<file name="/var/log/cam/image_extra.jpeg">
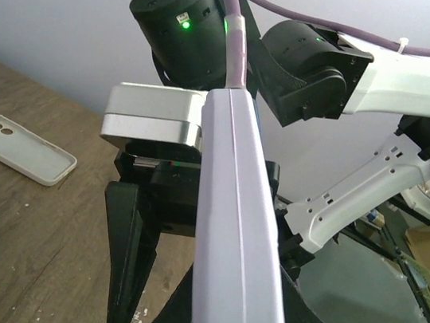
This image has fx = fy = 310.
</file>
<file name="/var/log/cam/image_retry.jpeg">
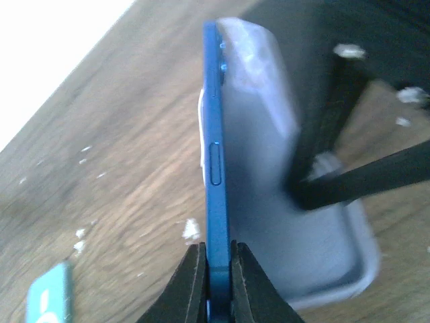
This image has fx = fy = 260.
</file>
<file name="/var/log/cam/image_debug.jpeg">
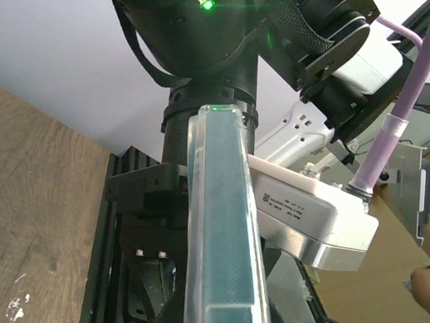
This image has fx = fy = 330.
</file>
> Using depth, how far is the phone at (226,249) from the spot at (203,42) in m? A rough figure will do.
Approximately 0.12 m.
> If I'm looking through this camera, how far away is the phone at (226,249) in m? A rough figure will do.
Approximately 0.06 m.
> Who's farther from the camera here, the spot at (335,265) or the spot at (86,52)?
The spot at (86,52).
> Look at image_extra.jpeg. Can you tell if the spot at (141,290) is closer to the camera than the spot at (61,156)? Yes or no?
Yes.
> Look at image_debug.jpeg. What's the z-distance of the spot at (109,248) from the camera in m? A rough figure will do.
Approximately 0.47 m.
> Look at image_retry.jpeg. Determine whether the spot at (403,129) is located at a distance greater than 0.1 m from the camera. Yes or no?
Yes.
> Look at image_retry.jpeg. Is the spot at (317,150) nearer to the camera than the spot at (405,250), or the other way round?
The spot at (317,150).
